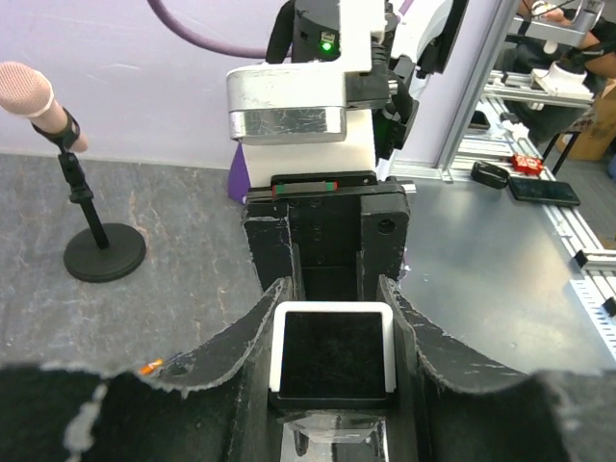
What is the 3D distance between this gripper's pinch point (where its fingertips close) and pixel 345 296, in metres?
0.091

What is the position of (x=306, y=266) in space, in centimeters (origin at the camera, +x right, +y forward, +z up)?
(0.0, 21.8, -1.8)

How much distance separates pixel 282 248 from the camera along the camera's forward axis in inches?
7.33

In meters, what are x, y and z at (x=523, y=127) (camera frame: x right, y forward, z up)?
(0.593, 1.094, 0.286)

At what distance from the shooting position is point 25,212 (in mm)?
724

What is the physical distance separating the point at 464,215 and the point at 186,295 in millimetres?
561

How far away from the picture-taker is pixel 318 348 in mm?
100

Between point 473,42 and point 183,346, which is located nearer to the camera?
point 183,346

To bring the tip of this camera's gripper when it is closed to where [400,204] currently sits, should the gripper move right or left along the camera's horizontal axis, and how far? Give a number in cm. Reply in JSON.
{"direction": "right", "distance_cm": 3.1}

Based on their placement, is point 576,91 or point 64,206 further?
point 576,91

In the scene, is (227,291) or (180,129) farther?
(180,129)

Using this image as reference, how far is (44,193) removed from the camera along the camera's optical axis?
2.494ft

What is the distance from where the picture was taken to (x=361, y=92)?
14.4 centimetres

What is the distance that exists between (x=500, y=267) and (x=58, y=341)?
714mm

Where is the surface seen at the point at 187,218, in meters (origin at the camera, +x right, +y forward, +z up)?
(-0.212, 0.754, 0.023)

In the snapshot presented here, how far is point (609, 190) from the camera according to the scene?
2394 millimetres

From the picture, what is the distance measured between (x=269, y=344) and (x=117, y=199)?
763 mm

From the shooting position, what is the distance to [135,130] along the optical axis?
86.6 cm

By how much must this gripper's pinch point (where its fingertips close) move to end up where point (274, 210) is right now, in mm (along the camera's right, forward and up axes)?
(-24, 33, 29)

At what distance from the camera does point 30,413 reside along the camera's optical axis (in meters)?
0.033

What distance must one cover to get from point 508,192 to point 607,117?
2.144 meters

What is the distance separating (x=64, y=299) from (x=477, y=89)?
2.636 ft

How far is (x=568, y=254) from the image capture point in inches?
31.13

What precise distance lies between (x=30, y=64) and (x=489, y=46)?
829 millimetres

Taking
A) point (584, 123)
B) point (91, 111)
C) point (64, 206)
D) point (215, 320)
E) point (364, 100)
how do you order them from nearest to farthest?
point (364, 100) < point (215, 320) < point (64, 206) < point (91, 111) < point (584, 123)

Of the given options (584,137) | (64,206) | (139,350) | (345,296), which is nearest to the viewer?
(345,296)

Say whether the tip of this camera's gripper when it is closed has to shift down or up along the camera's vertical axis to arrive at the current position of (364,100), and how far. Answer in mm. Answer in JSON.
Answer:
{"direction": "up", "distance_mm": 66}
